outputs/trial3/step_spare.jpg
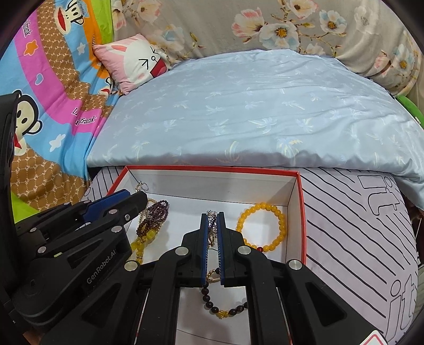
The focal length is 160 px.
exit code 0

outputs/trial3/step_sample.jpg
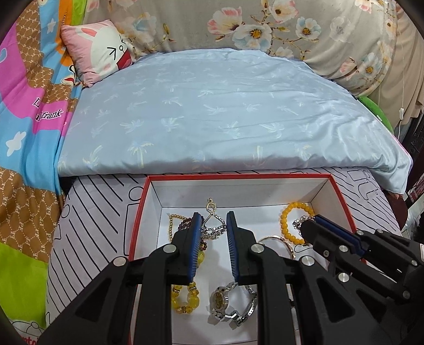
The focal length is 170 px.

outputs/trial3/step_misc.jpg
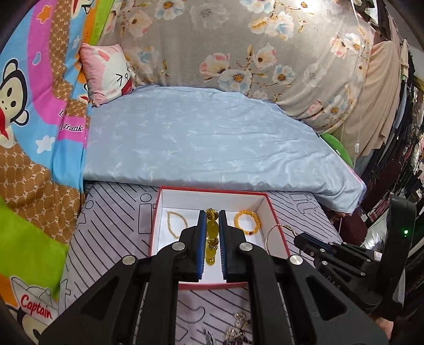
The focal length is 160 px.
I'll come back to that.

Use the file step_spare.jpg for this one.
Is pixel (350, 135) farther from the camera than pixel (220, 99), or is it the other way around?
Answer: The farther one is pixel (220, 99).
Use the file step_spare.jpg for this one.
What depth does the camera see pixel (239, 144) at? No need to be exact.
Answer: Its depth is about 0.24 m.
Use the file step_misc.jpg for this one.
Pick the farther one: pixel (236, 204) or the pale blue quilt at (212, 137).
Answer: I think the pale blue quilt at (212, 137).
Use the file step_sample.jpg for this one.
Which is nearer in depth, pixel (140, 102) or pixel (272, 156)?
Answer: Pixel (272, 156), it seems.
